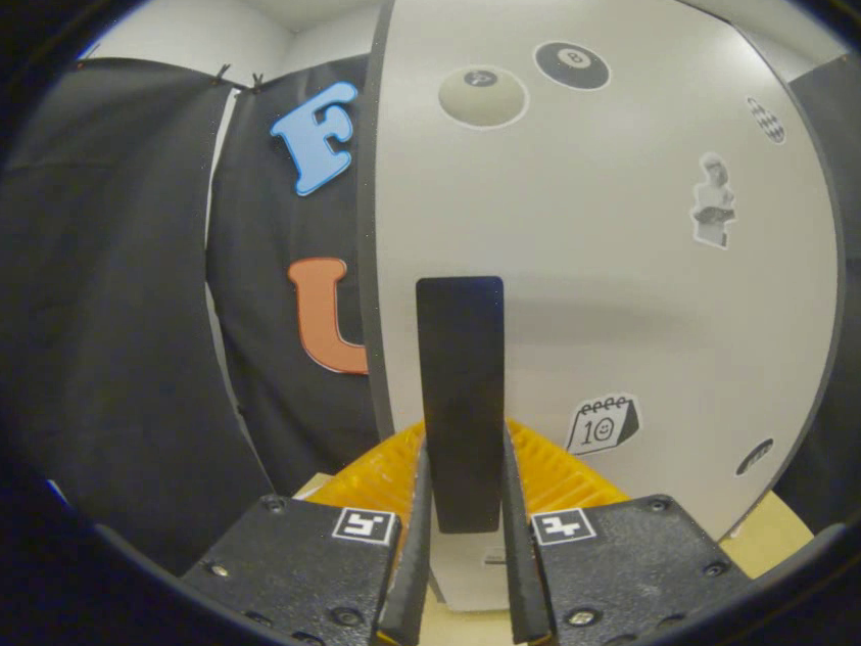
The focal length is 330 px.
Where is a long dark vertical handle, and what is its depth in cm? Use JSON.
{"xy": [460, 300], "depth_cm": 13.0}
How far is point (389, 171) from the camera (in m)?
0.150
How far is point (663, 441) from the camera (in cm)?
17.4
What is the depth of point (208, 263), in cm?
89.7
